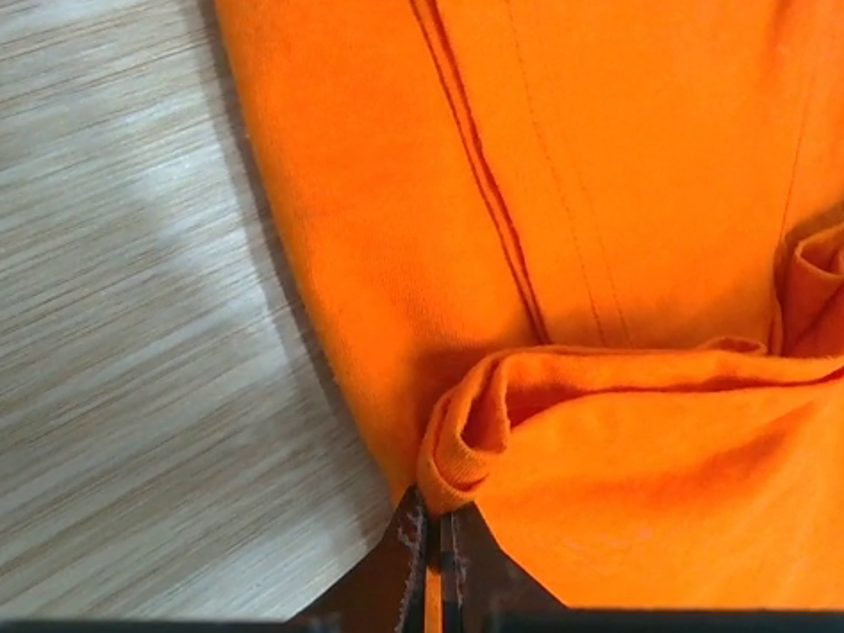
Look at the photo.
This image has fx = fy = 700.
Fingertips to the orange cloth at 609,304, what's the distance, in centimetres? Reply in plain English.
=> approx 7.1 centimeters
